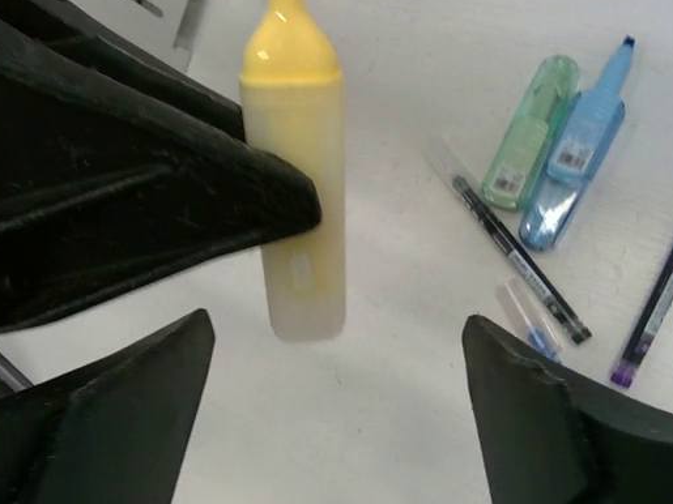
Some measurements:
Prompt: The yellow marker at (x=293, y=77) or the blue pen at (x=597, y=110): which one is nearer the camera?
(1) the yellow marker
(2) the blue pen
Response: 1

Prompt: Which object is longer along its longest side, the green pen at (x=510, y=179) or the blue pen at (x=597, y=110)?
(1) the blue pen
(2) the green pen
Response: 1

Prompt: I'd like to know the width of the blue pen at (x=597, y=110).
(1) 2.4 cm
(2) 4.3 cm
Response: 1

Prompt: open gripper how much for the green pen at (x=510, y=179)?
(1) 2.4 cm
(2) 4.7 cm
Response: 1

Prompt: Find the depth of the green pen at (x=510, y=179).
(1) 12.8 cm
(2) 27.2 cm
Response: 2

